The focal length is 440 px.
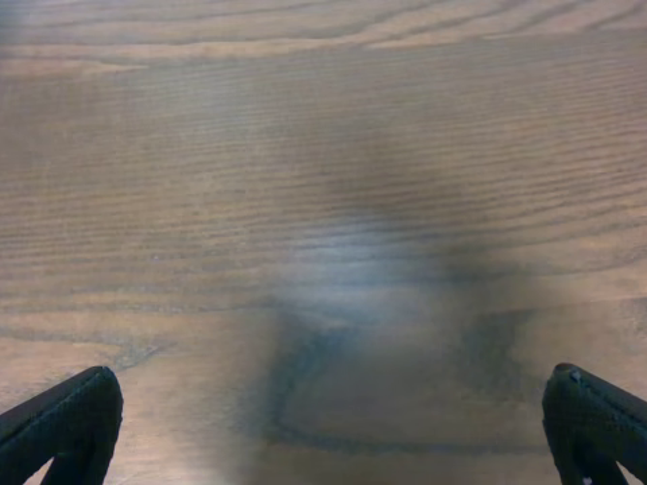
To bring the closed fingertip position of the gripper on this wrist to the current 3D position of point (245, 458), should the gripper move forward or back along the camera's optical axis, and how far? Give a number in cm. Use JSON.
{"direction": "forward", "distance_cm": 7.2}

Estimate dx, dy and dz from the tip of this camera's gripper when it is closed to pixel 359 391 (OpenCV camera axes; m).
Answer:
(0.014, 0.026, 0.083)

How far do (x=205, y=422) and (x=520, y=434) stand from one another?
0.123 meters

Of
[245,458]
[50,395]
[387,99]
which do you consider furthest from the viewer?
[387,99]

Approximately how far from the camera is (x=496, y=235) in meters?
0.210

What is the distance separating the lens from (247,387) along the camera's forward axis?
7.08 inches

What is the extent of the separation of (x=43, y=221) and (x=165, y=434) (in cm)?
12.8

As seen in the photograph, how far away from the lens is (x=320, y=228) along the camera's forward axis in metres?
0.215

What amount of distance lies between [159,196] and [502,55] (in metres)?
0.221

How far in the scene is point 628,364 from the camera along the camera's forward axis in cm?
17.9

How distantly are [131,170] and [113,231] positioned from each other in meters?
0.038

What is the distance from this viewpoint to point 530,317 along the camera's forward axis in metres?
0.190

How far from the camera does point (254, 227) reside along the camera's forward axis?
21.6 cm

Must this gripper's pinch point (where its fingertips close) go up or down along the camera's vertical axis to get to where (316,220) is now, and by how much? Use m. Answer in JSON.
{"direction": "up", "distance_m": 0.045}

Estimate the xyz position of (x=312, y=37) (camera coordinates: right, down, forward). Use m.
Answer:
(-0.007, -0.134, 0.284)

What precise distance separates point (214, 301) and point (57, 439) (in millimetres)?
122

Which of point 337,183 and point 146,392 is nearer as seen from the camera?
point 146,392

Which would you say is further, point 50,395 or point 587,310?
point 587,310

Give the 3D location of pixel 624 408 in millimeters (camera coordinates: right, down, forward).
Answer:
(51, 28, 73)

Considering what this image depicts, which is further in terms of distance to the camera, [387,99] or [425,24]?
[425,24]

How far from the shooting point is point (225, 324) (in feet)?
0.633

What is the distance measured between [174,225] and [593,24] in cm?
29.2

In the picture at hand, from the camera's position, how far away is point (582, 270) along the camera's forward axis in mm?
200

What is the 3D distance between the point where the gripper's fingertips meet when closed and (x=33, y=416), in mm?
54

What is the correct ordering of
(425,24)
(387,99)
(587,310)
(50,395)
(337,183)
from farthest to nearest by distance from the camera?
(425,24)
(387,99)
(337,183)
(587,310)
(50,395)

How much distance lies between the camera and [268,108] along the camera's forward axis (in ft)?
0.835

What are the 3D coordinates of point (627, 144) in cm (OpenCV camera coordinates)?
(16.5, -5.3, 23.3)
